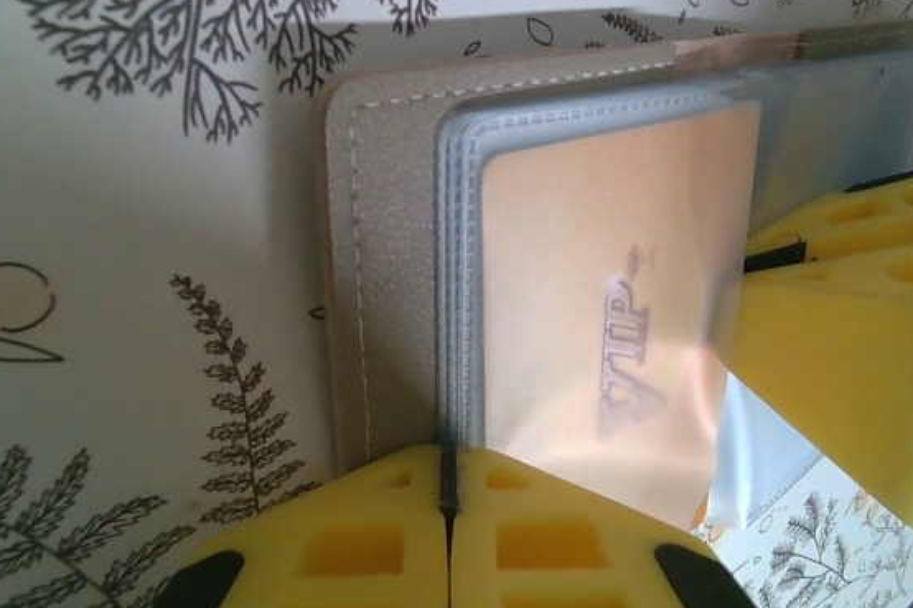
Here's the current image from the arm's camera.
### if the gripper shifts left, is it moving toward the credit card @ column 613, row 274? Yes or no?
No

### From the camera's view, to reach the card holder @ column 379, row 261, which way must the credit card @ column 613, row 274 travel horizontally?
Left

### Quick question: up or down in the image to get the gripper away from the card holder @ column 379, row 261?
Down

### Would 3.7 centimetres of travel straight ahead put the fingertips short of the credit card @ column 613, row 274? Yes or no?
No

